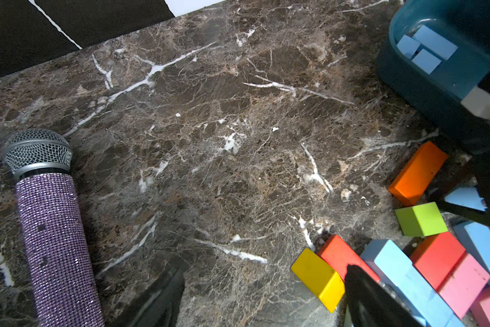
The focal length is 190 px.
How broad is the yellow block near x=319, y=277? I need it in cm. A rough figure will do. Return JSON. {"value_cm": 3}
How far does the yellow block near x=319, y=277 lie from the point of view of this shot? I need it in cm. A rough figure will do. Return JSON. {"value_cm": 19}
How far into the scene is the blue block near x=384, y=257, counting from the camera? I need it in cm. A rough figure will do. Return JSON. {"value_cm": 19}
